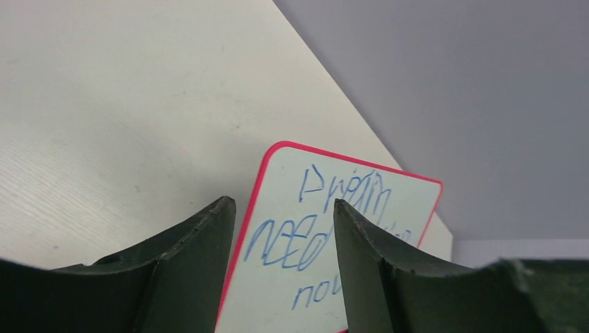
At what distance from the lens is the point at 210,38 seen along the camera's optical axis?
48.2cm

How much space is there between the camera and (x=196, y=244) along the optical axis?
0.095 meters

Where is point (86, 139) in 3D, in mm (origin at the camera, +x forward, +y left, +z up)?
(339, 235, 36)

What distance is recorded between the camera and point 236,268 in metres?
0.325

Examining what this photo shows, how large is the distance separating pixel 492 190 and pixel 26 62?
94.8 cm

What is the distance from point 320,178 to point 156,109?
0.238 meters

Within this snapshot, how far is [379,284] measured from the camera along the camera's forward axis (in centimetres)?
7.1

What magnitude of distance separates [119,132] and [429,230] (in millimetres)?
839

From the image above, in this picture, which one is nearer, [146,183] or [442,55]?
[146,183]

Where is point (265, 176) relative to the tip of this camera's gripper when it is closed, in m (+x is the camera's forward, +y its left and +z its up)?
(0.157, 0.022, 0.010)

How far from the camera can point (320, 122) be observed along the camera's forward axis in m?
0.631

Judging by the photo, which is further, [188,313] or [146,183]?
[146,183]

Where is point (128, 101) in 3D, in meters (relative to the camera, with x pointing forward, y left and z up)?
(0.378, 0.208, 0.087)

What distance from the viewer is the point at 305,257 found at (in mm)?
389

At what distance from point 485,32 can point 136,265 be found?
62.4cm

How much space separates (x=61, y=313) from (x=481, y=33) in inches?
25.22

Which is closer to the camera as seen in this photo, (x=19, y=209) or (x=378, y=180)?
(x=19, y=209)

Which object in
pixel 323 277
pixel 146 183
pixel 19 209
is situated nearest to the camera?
pixel 19 209

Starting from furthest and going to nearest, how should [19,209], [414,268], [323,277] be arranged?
1. [323,277]
2. [19,209]
3. [414,268]

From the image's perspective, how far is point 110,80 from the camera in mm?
368

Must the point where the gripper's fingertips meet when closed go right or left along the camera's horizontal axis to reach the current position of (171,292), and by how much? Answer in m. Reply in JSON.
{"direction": "left", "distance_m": 0.026}

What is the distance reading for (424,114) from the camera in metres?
0.682

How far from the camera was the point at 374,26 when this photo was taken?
571mm

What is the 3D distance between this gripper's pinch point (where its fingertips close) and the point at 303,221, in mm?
220

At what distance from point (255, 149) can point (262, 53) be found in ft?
0.625

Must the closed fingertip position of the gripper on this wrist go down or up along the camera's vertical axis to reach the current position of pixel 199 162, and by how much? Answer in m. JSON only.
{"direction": "up", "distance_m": 0.028}

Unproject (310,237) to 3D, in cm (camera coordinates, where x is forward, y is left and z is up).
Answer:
(38.2, -2.2, -8.6)
